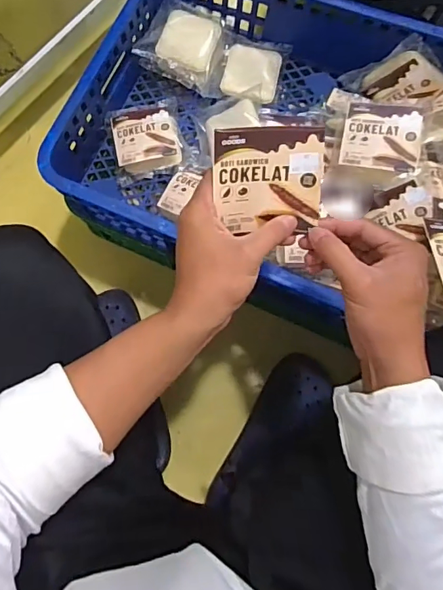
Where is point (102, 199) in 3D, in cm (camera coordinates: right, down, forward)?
(-15.0, -12.3, 55.1)

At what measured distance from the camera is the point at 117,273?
0.84 metres

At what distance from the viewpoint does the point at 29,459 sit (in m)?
0.34

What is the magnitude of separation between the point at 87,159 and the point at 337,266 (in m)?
0.45

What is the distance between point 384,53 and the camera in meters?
0.64

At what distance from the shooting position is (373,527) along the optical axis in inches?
15.54

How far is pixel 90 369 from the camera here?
0.36m

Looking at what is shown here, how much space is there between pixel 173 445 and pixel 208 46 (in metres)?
0.62

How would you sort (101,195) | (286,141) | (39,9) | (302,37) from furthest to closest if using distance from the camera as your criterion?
(39,9)
(302,37)
(101,195)
(286,141)

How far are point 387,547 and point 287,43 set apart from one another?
0.67m

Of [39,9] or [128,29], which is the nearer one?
[128,29]

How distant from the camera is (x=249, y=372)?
0.81 meters

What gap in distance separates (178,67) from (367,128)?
29.8 centimetres

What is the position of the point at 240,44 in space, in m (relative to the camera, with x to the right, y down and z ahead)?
(0.033, -0.421, 0.700)

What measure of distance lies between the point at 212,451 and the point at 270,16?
68.6 cm

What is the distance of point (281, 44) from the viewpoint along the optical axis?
27.64 inches

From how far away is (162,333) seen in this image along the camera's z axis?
35.2 cm

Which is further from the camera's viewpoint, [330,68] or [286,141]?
[330,68]

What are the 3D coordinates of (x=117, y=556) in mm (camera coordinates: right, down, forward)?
(-95, 214, 460)

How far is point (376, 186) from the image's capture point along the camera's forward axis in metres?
0.59

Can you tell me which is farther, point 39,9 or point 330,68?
point 39,9

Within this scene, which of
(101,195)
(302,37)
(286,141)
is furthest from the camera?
(302,37)

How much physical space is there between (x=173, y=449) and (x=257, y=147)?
55.6cm
